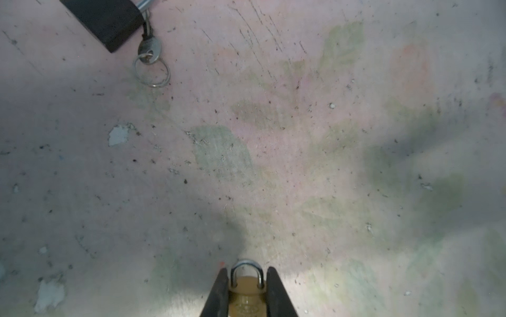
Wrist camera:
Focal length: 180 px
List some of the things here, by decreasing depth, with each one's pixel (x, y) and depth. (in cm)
- silver key: [150, 44], 11.2 cm
- black padlock: [112, 22], 10.1 cm

